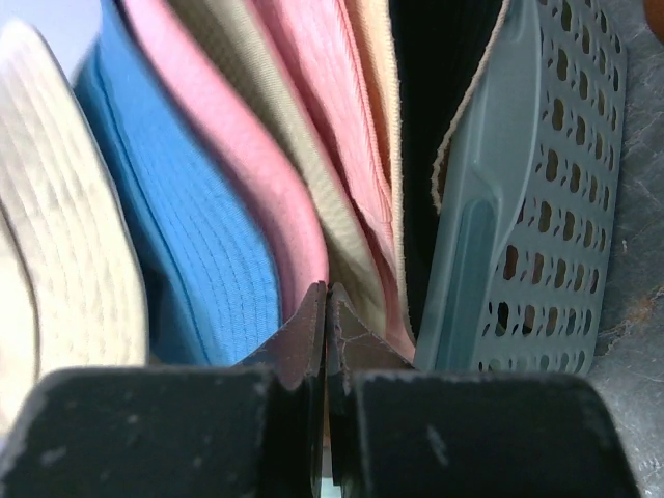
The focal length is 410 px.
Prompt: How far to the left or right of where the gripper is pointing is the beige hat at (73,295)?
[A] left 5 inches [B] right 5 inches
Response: A

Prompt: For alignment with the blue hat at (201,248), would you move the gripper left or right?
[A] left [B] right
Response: A

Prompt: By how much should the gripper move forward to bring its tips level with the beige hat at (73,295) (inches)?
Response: 1 inch

